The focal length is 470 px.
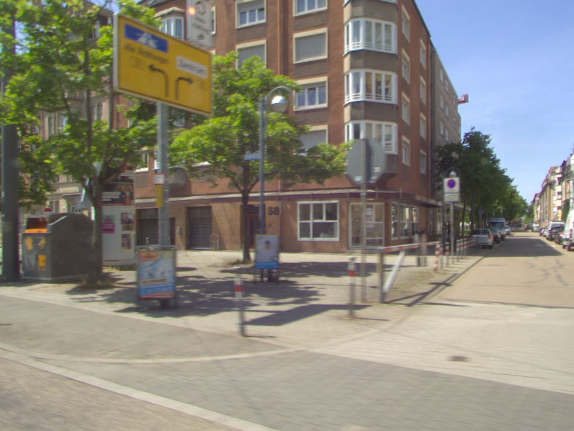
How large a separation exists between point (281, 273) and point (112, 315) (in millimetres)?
7180

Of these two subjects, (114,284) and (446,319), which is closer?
(446,319)

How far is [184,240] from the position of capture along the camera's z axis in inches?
1277

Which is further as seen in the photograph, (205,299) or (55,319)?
(205,299)

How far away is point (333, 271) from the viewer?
49.7 ft

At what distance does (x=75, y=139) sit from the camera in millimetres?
10548

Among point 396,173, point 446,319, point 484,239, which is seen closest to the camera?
point 446,319

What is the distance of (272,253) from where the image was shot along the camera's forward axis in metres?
12.3

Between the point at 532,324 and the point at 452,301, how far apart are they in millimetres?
2349

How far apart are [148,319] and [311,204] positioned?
20.2m

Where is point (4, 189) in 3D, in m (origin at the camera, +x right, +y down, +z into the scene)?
(-8.92, -0.78, 15.34)

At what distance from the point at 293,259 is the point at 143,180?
17.5 meters

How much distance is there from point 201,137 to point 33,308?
7.27 m

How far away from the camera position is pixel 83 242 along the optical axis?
1323 centimetres

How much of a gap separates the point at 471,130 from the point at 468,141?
125cm

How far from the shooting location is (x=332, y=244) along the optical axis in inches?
1062

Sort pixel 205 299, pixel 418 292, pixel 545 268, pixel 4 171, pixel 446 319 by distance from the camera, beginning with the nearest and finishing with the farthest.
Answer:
pixel 446 319
pixel 205 299
pixel 418 292
pixel 4 171
pixel 545 268

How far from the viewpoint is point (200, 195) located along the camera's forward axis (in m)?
31.2

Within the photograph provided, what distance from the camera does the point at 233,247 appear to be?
30.0 metres

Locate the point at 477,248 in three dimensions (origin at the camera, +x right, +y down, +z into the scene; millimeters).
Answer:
(12334, 2064, 29838)

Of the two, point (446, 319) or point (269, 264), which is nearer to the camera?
point (446, 319)

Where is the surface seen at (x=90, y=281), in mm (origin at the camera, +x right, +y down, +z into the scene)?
(-4840, 1563, 11794)

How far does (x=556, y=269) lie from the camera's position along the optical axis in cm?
1665
